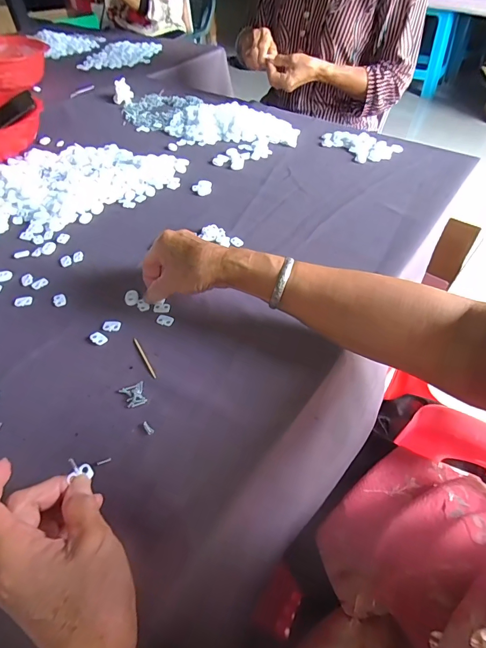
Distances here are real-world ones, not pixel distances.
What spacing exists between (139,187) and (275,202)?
22.8 cm

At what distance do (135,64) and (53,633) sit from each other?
142.3 centimetres

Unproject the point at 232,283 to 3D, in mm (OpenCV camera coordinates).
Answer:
(-11, -41, 373)

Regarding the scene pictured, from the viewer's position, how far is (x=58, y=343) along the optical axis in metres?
0.405

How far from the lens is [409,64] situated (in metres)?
0.835

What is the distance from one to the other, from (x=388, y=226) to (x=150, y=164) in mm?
411

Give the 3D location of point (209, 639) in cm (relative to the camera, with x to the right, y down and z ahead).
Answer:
(-2.5, 23.8, 28.0)

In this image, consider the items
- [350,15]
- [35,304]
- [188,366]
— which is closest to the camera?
[188,366]

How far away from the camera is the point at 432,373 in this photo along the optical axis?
32.0 cm

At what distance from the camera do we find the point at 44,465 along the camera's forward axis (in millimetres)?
317

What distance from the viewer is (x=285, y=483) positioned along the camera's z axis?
32.6 centimetres

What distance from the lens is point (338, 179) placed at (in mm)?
640

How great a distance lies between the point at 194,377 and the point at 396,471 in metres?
0.230

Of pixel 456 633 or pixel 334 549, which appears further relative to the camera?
pixel 334 549

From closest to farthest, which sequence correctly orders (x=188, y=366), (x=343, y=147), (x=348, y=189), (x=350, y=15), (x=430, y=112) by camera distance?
(x=188, y=366) < (x=348, y=189) < (x=343, y=147) < (x=350, y=15) < (x=430, y=112)

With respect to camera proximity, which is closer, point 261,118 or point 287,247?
point 287,247

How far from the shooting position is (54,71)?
1145mm

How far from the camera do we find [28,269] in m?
0.484

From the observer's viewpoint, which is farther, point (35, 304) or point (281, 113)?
point (281, 113)

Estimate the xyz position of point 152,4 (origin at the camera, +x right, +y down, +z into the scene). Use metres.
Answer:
(-0.336, -1.183, 1.372)

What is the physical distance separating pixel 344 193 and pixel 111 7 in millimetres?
1534

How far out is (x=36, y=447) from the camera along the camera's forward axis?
328 mm

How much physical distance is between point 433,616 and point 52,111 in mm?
1062
